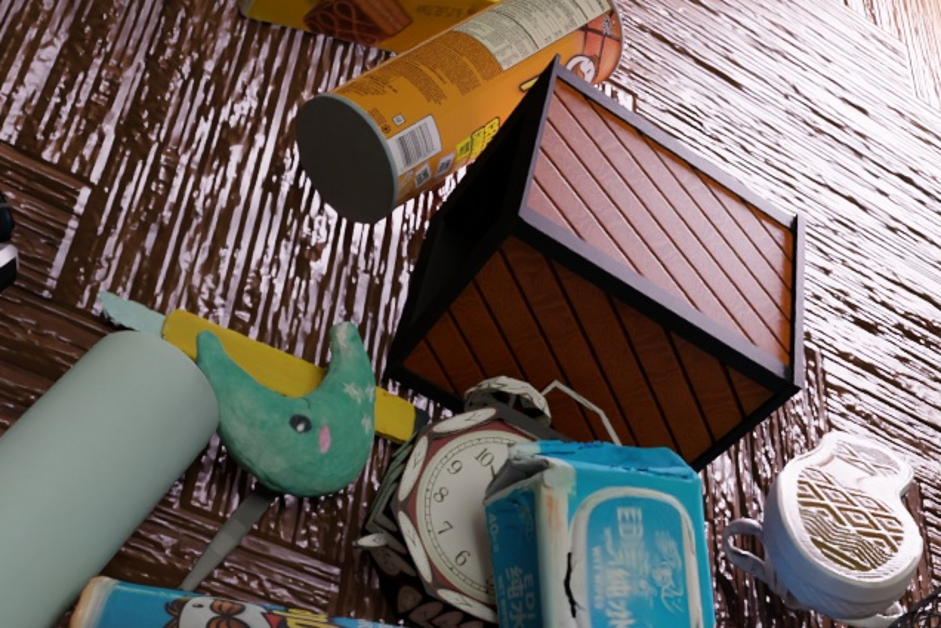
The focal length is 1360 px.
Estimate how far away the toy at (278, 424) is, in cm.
64.4
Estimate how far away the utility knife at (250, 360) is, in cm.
67.9
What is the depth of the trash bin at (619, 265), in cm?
75.0
